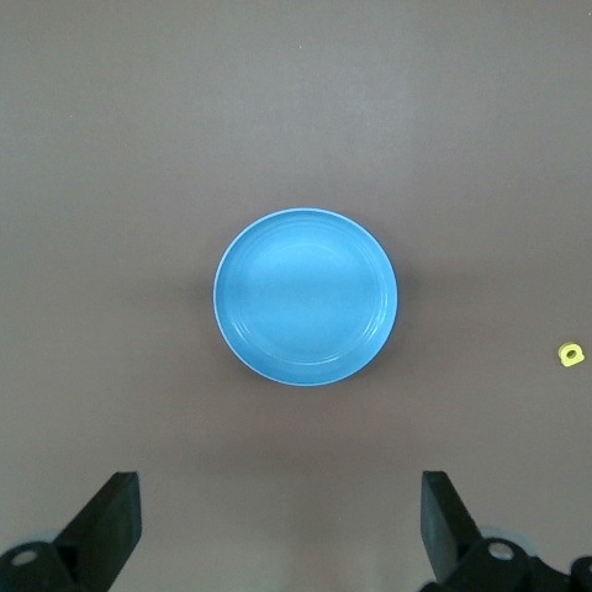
Q: What vertical correction in the tool frame aligns the tool tip with the blue plate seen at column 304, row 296?
Options: 4 cm down | 4 cm up
A: 4 cm up
Q: Measured only along the gripper's pointing direction, how far away from the fingertips is the blue plate?
Options: 37 cm | 68 cm
A: 37 cm
